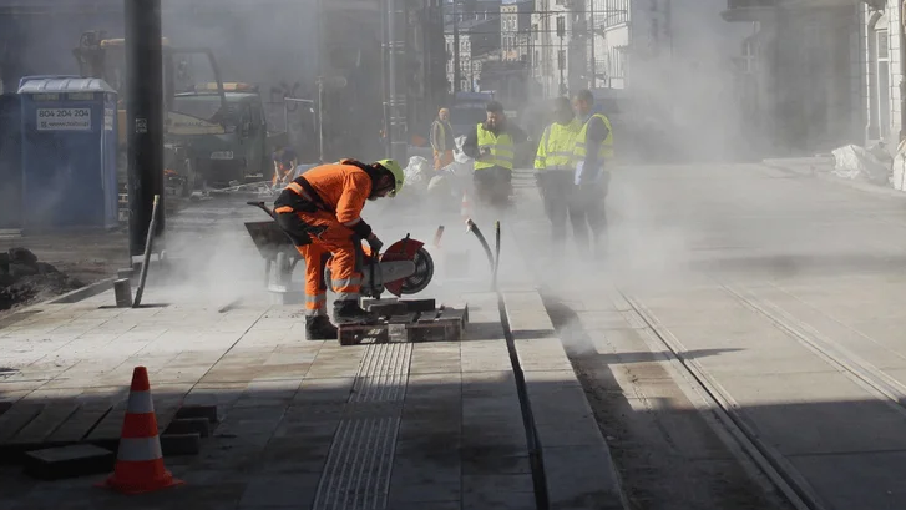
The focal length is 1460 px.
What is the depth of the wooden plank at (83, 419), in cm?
692.2
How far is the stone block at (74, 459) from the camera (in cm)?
617.2
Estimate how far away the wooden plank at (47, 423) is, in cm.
687.9
